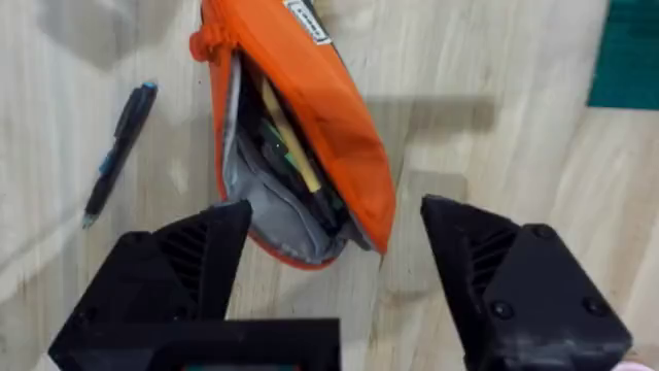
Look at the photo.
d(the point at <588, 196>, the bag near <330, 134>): 24.2 centimeters
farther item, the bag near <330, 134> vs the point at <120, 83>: the point at <120, 83>
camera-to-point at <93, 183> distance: 33.7 centimeters
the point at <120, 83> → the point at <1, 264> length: 21.6 centimeters
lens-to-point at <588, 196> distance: 32.4 centimeters
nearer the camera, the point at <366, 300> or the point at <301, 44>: the point at <301, 44>
